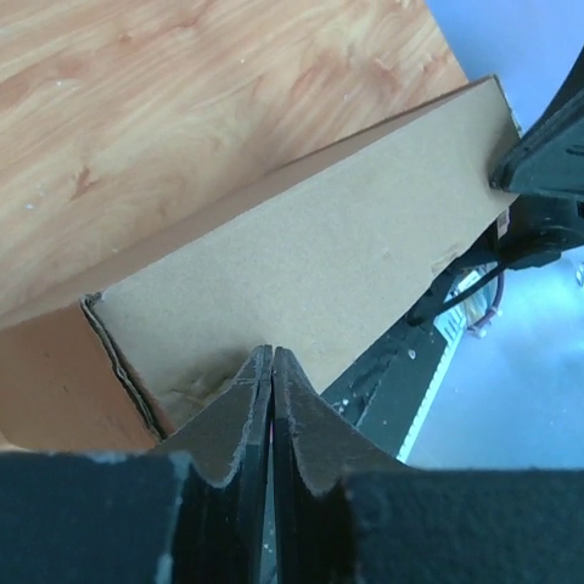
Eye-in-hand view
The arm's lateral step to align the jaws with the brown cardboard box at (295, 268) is 0.3 in to the right.
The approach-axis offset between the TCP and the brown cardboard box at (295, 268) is 1.2 in.
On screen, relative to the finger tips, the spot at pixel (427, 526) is lower.
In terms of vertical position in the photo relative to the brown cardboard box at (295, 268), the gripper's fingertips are further down.
